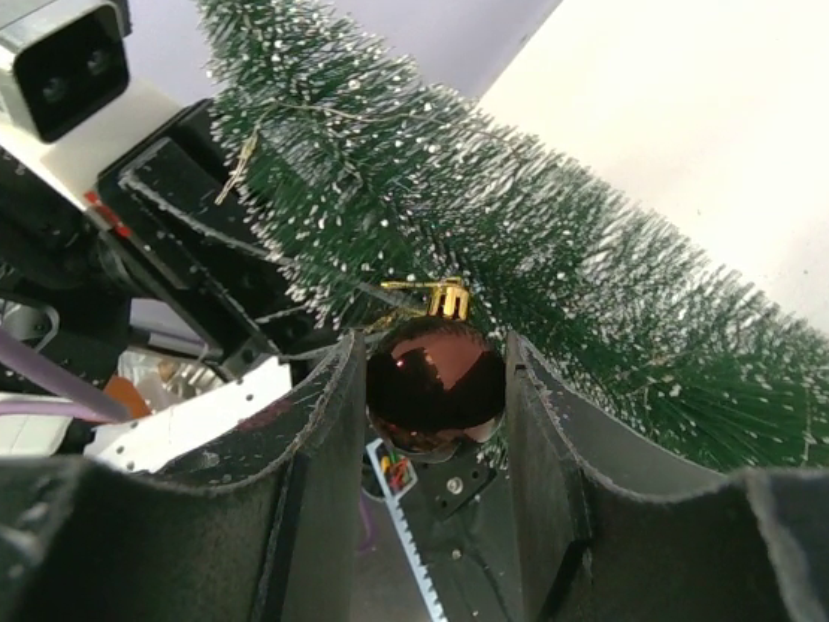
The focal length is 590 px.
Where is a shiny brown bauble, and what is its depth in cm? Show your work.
Pixel: (433, 371)
Edges: (436, 317), (436, 461)
Size in the image = 461 - 317 = 144 px
True size ≈ 3.5 cm
Distance from the camera = focal length × true size / size in the image = 590 × 3.5 / 144 = 14.3 cm
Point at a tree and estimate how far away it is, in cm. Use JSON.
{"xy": [374, 177], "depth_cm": 15.8}
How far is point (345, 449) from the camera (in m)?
0.098
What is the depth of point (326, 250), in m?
0.163
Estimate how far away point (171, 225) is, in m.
0.211
